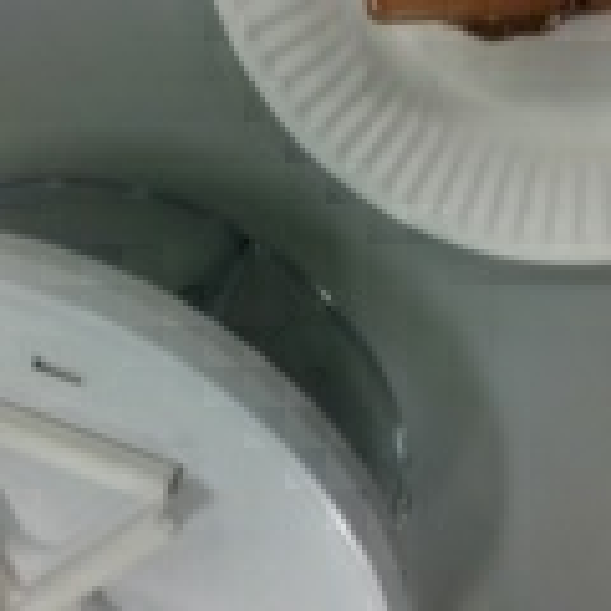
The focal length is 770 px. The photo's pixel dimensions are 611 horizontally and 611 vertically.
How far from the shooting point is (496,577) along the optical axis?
345 mm

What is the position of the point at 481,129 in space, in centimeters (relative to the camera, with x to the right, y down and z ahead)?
(4.8, -6.5, 24.9)

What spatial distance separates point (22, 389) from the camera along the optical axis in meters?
0.238

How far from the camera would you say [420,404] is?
0.313m

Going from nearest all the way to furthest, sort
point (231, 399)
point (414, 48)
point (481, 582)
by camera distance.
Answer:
point (231, 399) → point (414, 48) → point (481, 582)

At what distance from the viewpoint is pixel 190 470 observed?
0.236 metres

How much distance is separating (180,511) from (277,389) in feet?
0.174

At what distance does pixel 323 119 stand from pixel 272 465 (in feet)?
0.363

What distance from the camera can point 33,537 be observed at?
0.867 feet

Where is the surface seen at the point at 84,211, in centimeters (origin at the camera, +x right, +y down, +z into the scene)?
(-9.1, -4.4, 28.5)

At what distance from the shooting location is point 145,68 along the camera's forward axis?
270 mm

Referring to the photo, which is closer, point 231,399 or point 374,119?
point 231,399

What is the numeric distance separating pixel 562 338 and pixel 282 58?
0.458 ft

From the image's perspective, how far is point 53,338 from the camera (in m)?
0.224

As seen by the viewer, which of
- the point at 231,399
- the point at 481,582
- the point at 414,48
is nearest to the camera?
the point at 231,399

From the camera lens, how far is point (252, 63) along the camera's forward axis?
0.241 metres

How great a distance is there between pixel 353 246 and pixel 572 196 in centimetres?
8.0

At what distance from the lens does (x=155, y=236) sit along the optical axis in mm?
278

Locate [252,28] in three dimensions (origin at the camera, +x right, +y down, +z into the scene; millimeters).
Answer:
(-24, -92, 238)

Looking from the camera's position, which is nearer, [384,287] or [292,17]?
[292,17]

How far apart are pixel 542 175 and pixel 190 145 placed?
12.4 cm

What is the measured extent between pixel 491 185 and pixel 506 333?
6.3 centimetres
